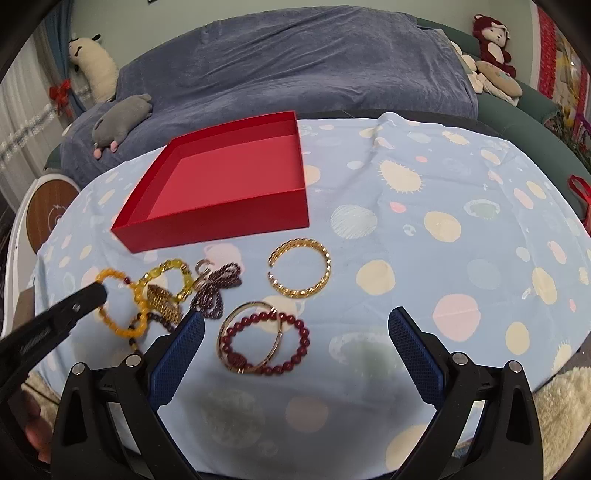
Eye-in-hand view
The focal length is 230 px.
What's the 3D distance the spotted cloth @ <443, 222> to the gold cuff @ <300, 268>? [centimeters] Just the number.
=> 16.7
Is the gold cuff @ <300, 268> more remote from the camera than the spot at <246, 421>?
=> yes
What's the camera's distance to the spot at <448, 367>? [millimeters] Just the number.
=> 62
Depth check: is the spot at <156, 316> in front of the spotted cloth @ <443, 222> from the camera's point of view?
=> yes
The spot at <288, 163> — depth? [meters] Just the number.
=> 0.314
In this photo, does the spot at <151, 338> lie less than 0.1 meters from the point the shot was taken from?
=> no
